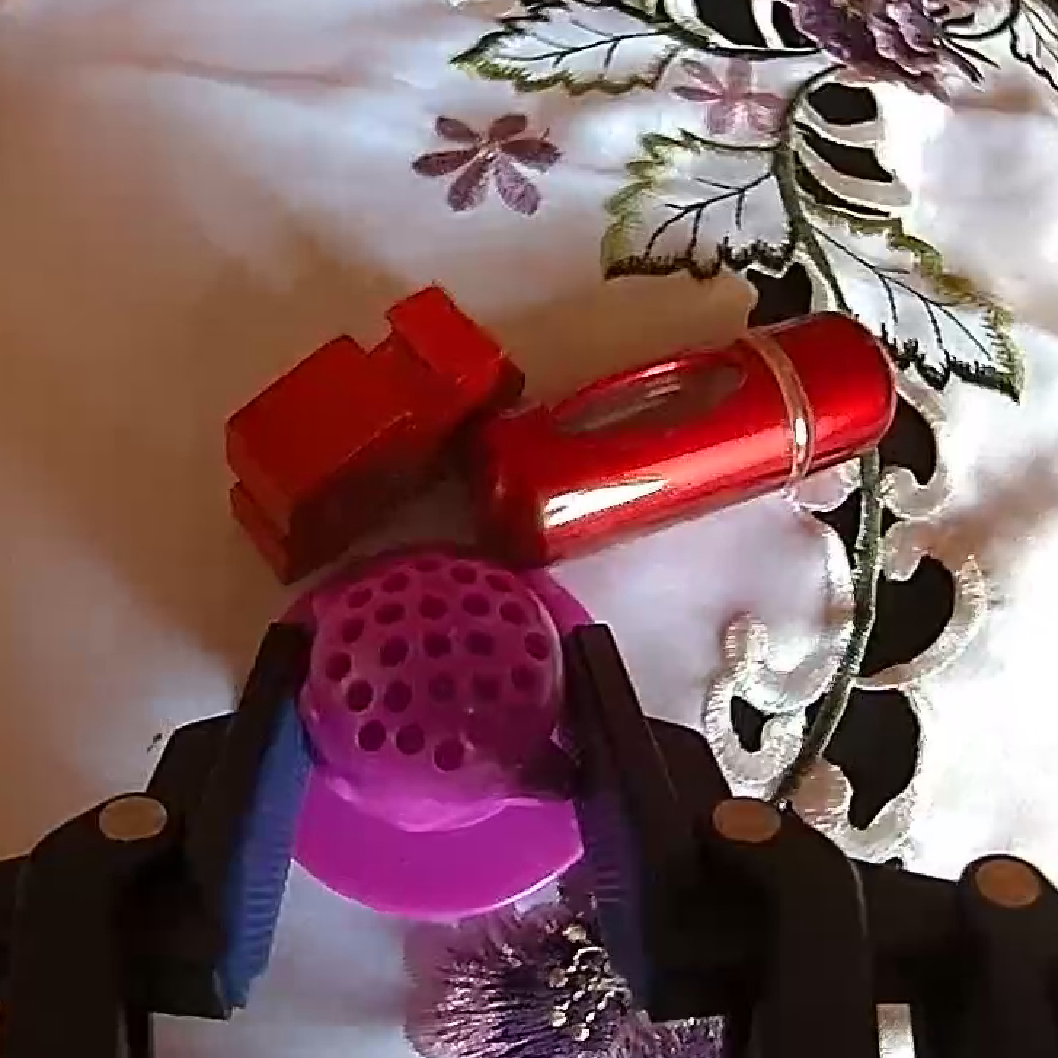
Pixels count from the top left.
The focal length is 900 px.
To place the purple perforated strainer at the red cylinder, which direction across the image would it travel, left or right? right
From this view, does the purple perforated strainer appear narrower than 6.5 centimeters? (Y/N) Y
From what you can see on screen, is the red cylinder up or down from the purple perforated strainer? up
